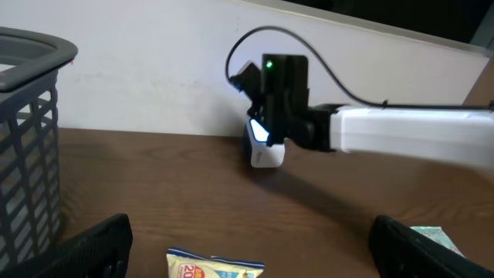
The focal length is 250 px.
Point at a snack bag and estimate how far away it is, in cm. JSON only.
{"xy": [189, 266], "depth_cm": 31.7}
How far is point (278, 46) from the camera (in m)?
0.653
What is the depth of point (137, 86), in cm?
61.6
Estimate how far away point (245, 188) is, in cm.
55.8
